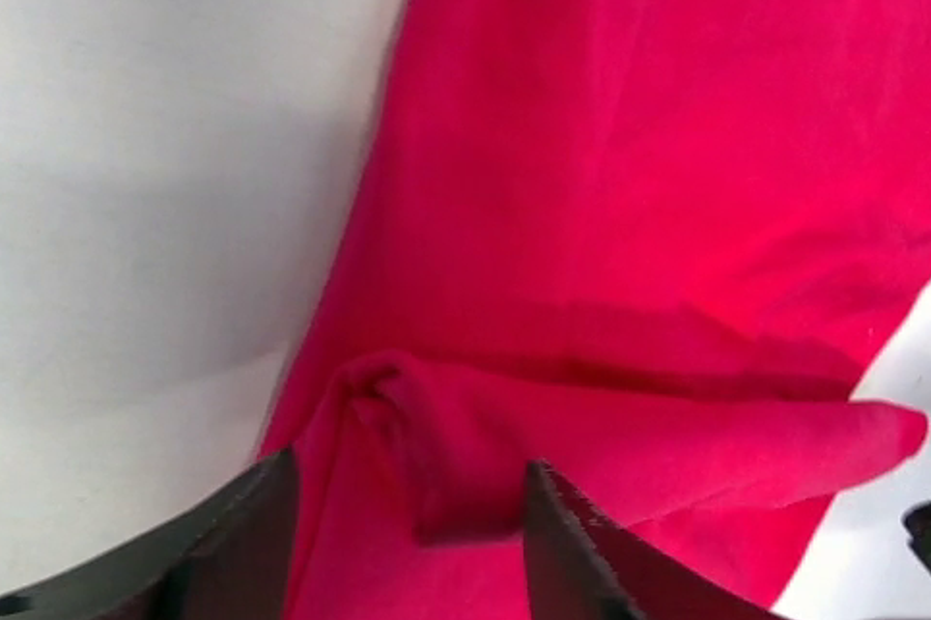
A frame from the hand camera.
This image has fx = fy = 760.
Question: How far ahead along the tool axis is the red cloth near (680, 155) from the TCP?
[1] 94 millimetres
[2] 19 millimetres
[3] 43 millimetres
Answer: [1]

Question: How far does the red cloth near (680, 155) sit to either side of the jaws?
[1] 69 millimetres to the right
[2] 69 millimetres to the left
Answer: [1]

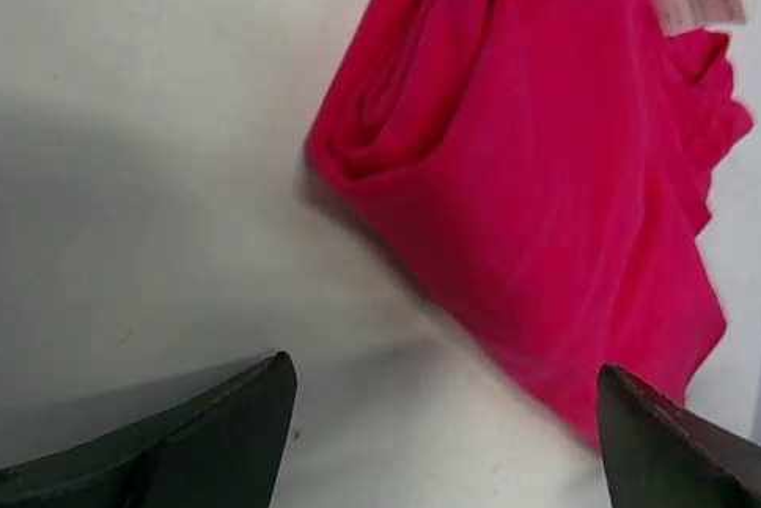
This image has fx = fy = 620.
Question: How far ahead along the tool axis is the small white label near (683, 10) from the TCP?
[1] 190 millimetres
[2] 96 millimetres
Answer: [1]

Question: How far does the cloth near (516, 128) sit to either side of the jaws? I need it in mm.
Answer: 18 millimetres to the right

